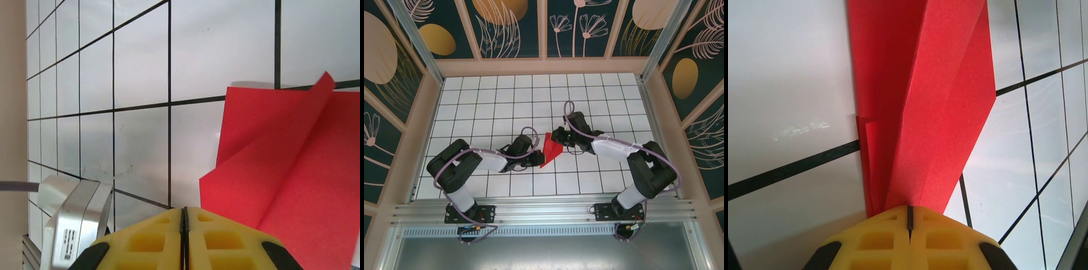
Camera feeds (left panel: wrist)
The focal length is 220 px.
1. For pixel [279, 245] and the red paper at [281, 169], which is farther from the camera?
The red paper at [281, 169].
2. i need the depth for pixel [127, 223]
Approximately 26.3cm.
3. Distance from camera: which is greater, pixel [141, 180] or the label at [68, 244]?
Pixel [141, 180].
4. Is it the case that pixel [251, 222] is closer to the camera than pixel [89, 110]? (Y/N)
Y.
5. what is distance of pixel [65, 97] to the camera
Approximately 38.3cm.
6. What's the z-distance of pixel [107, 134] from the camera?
Approximately 29.0cm.
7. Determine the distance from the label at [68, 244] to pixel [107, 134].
Approximately 17.8cm.
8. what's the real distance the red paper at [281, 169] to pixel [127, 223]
Approximately 19.4cm.
